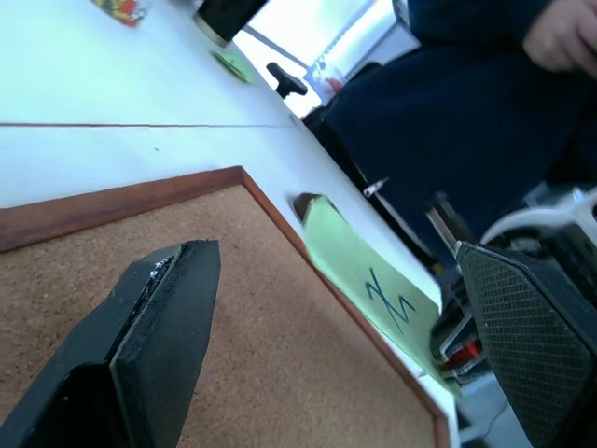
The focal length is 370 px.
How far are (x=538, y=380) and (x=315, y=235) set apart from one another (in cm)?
8.7

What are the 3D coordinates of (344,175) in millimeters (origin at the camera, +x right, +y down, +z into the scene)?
(89, -93, 708)

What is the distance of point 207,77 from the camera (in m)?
0.454

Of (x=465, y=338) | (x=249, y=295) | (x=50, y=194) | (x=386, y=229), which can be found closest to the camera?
(x=465, y=338)

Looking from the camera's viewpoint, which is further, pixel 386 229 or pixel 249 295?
pixel 386 229

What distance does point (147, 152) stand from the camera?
0.257m

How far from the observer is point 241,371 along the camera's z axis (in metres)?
0.185

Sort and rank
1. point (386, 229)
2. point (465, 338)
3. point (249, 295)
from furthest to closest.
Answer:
1. point (386, 229)
2. point (249, 295)
3. point (465, 338)

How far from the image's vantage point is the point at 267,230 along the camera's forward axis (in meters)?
0.303

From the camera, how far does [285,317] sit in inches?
9.60

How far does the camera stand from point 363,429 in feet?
0.762

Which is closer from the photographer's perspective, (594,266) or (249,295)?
(594,266)

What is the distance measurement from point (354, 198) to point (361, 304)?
0.528 metres

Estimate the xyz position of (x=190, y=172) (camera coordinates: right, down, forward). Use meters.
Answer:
(-0.083, -0.040, 0.284)

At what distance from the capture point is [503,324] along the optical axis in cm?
8.0

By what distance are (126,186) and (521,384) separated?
20.1cm

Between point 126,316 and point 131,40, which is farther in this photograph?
point 131,40

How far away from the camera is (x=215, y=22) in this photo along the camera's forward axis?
0.568 m

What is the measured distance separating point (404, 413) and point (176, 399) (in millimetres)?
267

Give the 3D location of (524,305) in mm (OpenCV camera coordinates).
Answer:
(45, 16, 73)

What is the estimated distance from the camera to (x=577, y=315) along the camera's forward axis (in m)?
0.062

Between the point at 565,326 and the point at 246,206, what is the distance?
25.8 cm

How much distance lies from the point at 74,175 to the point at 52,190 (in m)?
0.020
